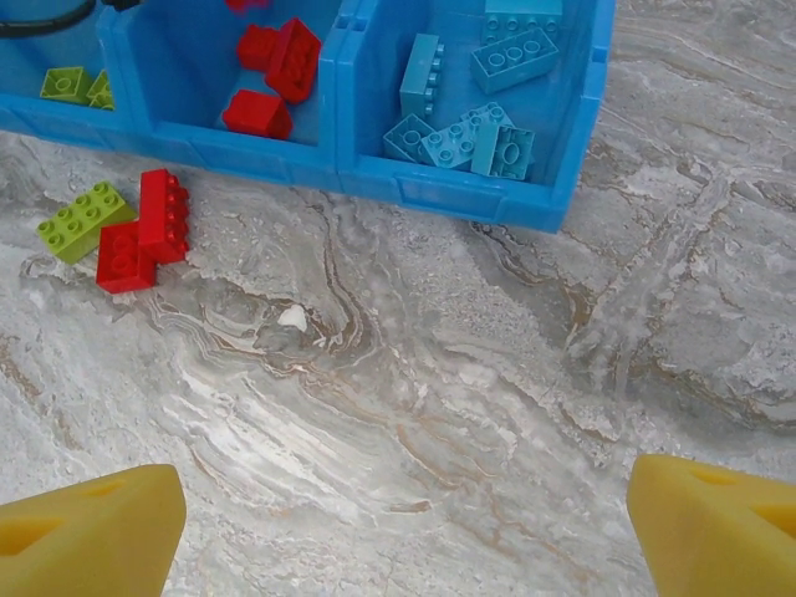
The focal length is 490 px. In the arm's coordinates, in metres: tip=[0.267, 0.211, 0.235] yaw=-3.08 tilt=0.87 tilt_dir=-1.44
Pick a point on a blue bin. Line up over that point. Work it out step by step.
Blue bin: pixel (167, 55)
Where the gripper would land: (434, 508)
Error right in the picture ≈ -0.178 m
Error up in the picture ≈ 0.301 m
Picture right, in the arm's axes = (cos(yaw), sin(yaw)) = (cos(-3.08), sin(-3.08)) = (-0.998, -0.062)
Picture up, in the arm's axes = (-sin(yaw), cos(yaw)) = (0.062, -0.998)
Move = error right × picture right + error up × picture up = -0.178 × (-0.998, -0.062) + 0.301 × (0.062, -0.998) = (0.196, -0.289) m
New position = tip + move = (0.267, 0.211) + (0.196, -0.289) = (0.463, -0.078) m
Distance to move = √(0.196² + (-0.289)²) = 0.349 m
Lined up to begin with (within 0.02 m)? 0.349 ≥ 0.02, so no
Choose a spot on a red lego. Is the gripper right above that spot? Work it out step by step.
Red lego: pixel (255, 112)
Where the gripper would land: (434, 508)
Error right in the picture ≈ -0.125 m
Error up in the picture ≈ 0.281 m
Picture right, in the arm's axes = (cos(yaw), sin(yaw)) = (cos(-3.08), sin(-3.08)) = (-0.998, -0.062)
Picture up, in the arm's axes = (-sin(yaw), cos(yaw)) = (0.062, -0.998)
Move = error right × picture right + error up × picture up = -0.125 × (-0.998, -0.062) + 0.281 × (0.062, -0.998) = (0.142, -0.273) m
New position = tip + move = (0.267, 0.211) + (0.142, -0.273) = (0.409, -0.062) m
Distance to move = √(0.142² + (-0.273)²) = 0.308 m
Lined up (within 0.02 m)? 0.308 ≥ 0.02, so no
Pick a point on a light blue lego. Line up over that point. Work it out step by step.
Light blue lego: pixel (506, 62)
Where the gripper would land: (434, 508)
Error right in the picture ≈ 0.075 m
Error up in the picture ≈ 0.333 m
Picture right, in the arm's axes = (cos(yaw), sin(yaw)) = (cos(-3.08), sin(-3.08)) = (-0.998, -0.062)
Picture up, in the arm's axes = (-sin(yaw), cos(yaw)) = (0.062, -0.998)
Move = error right × picture right + error up × picture up = 0.075 × (-0.998, -0.062) + 0.333 × (0.062, -0.998) = (-0.054, -0.337) m
New position = tip + move = (0.267, 0.211) + (-0.054, -0.337) = (0.213, -0.126) m
Distance to move = √((-0.054)² + (-0.337)²) = 0.341 m
Lined up to begin with (within 0.02 m)? 0.341 ≥ 0.02, so no
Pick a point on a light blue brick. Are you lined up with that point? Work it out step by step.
Light blue brick: pixel (402, 142)
Where the gripper would land: (434, 508)
Error right in the picture ≈ -0.013 m
Error up in the picture ≈ 0.259 m
Picture right, in the arm's axes = (cos(yaw), sin(yaw)) = (cos(-3.08), sin(-3.08)) = (-0.998, -0.062)
Picture up, in the arm's axes = (-sin(yaw), cos(yaw)) = (0.062, -0.998)
Move = error right × picture right + error up × picture up = -0.013 × (-0.998, -0.062) + 0.259 × (0.062, -0.998) = (0.029, -0.258) m
New position = tip + move = (0.267, 0.211) + (0.029, -0.258) = (0.296, -0.047) m
Distance to move = √(0.029² + (-0.258)²) = 0.260 m
Lined up (within 0.02 m)? 0.260 ≥ 0.02, so no
